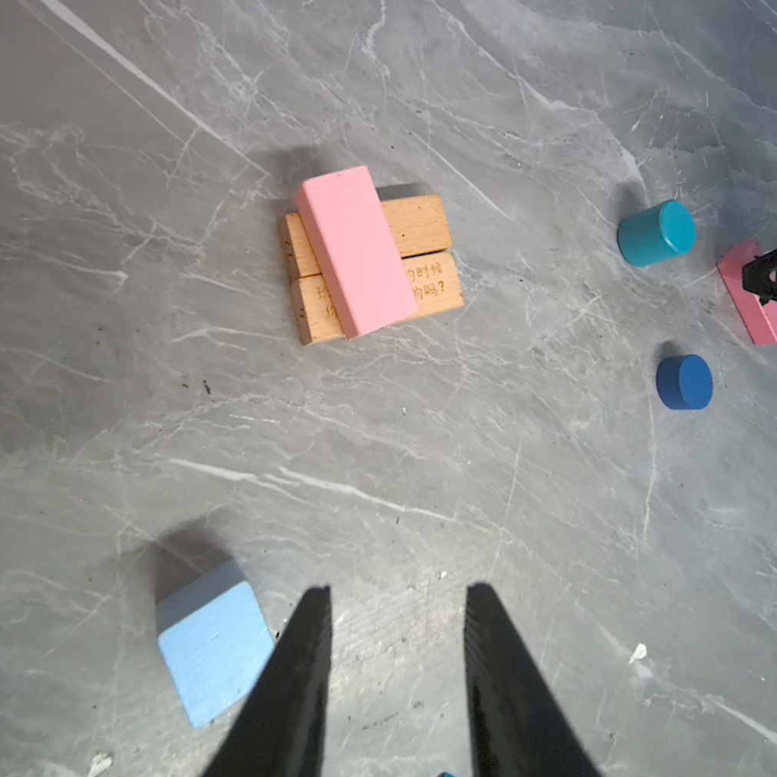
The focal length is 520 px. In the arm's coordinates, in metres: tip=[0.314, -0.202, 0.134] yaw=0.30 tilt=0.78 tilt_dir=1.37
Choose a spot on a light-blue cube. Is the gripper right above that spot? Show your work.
Light-blue cube: pixel (215, 639)
Going straight down, the gripper lands at: (258, 522)
Offset right in the image ≈ -0.018 m
Offset up in the image ≈ -0.027 m
Image right, in the arm's axes = (cos(yaw), sin(yaw)) = (cos(0.30), sin(0.30)) = (0.955, 0.296)
Image up, in the arm's axes = (-sin(yaw), cos(yaw)) = (-0.296, 0.955)
Move = offset right * image right + offset up * image up = -0.018 * (0.955, 0.296) + (-0.027) * (-0.296, 0.955) = (-0.009, -0.031) m
Target = tip + move = (0.314, -0.202) + (-0.009, -0.031) = (0.305, -0.233) m
Distance to move = sqrt((-0.009)^2 + (-0.031)^2) = 0.032 m
Lined up (within 0.02 m)? 0.032 >= 0.02, so no
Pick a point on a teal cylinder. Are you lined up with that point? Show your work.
Teal cylinder: pixel (658, 233)
Going straight down, the gripper lands at: (258, 522)
Offset right in the image ≈ 0.204 m
Offset up in the image ≈ 0.132 m
Image right, in the arm's axes = (cos(yaw), sin(yaw)) = (cos(0.30), sin(0.30)) = (0.955, 0.296)
Image up, in the arm's axes = (-sin(yaw), cos(yaw)) = (-0.296, 0.955)
Move = offset right * image right + offset up * image up = 0.204 * (0.955, 0.296) + 0.132 * (-0.296, 0.955) = (0.156, 0.186) m
Target = tip + move = (0.314, -0.202) + (0.156, 0.186) = (0.470, -0.016) m
Distance to move = sqrt(0.156^2 + 0.186^2) = 0.243 m
Lined up (within 0.02 m)? 0.243 >= 0.02, so no
